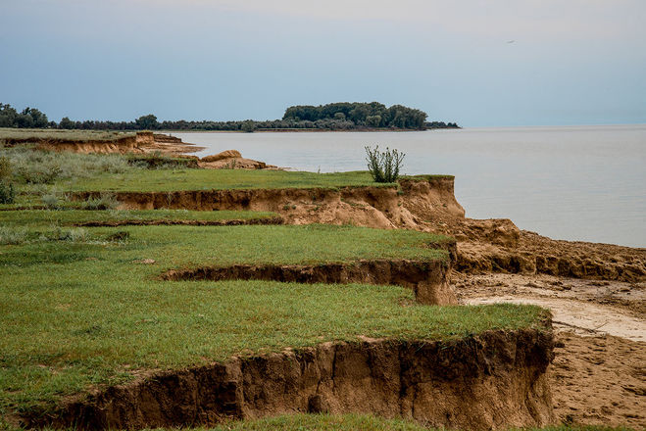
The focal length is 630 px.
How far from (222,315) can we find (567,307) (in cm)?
1009

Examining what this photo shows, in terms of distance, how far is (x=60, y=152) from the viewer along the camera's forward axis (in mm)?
34125

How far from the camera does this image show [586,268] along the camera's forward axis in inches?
738

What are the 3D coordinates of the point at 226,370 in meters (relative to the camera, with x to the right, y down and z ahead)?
(-1.00, 1.61, 6.49)

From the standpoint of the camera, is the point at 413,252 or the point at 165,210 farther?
the point at 165,210

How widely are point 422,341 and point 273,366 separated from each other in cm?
178

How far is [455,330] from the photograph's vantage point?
750 centimetres

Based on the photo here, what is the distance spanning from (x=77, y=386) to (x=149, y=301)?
9.31 feet

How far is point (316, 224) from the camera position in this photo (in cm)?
1616

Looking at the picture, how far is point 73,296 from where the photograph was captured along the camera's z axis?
881 centimetres

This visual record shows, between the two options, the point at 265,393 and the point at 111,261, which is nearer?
the point at 265,393

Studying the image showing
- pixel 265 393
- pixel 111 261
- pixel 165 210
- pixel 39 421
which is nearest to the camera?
pixel 39 421

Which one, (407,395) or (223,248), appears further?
(223,248)

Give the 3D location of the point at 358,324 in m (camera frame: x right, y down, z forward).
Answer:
(0.43, 1.34, 7.66)

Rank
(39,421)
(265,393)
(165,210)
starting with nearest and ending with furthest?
(39,421)
(265,393)
(165,210)

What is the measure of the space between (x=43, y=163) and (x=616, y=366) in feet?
78.0

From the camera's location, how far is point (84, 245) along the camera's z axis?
12.6m

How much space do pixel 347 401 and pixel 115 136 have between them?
140ft

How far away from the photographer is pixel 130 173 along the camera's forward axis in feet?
86.6

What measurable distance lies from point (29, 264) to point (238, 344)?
5772 mm

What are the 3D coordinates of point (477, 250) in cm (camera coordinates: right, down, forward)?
(493, 111, 1989)

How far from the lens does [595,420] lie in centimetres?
884

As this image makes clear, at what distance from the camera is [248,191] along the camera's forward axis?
20.2 meters
